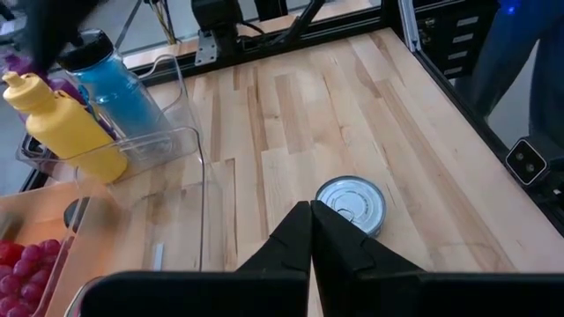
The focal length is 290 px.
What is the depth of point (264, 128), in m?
0.499
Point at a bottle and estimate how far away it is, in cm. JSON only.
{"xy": [63, 127], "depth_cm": 39.0}
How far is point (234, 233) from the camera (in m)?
0.380
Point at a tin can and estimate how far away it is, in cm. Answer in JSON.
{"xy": [349, 194], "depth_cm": 35.2}
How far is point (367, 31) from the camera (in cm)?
63.0
